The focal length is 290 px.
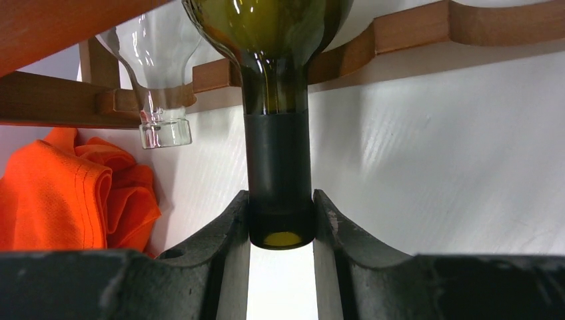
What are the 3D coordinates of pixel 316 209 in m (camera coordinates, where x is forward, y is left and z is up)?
(0.131, -0.013, -0.022)

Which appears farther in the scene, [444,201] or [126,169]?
[126,169]

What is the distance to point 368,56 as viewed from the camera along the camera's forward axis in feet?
0.40

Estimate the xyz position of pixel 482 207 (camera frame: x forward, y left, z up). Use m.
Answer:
(0.134, -0.092, -0.022)

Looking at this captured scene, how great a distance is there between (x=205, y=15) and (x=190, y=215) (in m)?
0.16

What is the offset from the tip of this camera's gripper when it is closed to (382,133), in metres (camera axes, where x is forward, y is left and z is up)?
(0.004, -0.053, 0.033)

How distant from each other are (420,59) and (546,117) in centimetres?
6.0

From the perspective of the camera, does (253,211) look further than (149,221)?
No

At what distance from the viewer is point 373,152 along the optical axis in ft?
0.51

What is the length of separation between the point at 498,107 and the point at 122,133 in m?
0.27

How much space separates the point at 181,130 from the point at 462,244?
169 millimetres

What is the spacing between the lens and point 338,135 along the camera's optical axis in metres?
0.16

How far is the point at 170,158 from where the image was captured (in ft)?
0.75

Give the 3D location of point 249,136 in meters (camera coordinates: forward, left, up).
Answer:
(0.125, 0.016, 0.011)

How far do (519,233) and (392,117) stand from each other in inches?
3.04

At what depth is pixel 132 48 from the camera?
16.6cm

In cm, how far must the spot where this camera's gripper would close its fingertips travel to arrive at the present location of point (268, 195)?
2.9

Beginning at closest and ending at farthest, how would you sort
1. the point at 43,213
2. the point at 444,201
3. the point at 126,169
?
the point at 444,201 < the point at 43,213 < the point at 126,169

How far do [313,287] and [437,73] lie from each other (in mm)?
139

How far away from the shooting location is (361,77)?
144 mm

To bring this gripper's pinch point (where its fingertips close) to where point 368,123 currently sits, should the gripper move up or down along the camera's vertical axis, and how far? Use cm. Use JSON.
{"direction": "up", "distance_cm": 3.9}

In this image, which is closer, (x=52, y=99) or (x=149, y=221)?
(x=52, y=99)

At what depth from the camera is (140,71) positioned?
0.560ft

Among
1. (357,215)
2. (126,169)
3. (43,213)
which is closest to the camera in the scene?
(357,215)

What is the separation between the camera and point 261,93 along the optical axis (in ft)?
0.39

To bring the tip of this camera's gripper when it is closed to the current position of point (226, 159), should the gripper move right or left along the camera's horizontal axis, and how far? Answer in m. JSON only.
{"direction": "left", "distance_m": 0.041}

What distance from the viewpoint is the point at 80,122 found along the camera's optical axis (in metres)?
0.19
